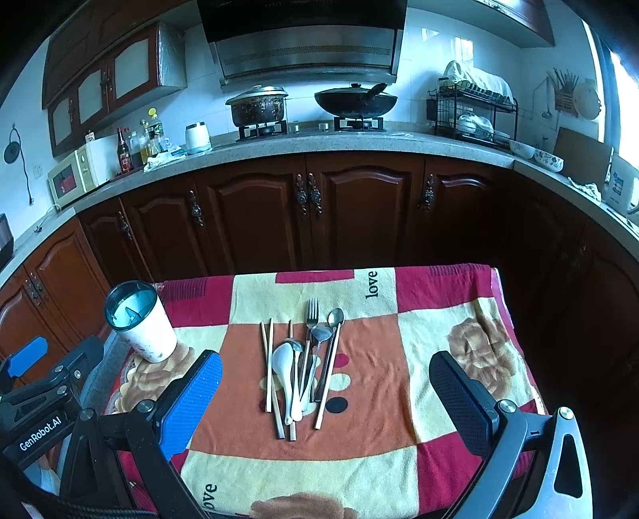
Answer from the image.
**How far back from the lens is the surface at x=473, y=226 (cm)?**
approximately 84.3 centimetres

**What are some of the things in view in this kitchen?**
There are spoons, chopsticks, a fork, a patterned tablecloth, a pot, a pan, a dish rack and dark wooden cabinets.

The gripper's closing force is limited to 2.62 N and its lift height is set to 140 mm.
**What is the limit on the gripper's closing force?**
The gripper's closing force is limited to 2.62 N.

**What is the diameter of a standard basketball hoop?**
A standard basketball hoop is about 46 centimetres, or 18 inches, in diameter.

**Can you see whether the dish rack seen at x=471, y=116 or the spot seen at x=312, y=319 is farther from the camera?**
the dish rack

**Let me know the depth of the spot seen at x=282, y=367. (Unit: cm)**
approximately 37.6 centimetres

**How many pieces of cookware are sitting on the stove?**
Two

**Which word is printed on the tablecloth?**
Love

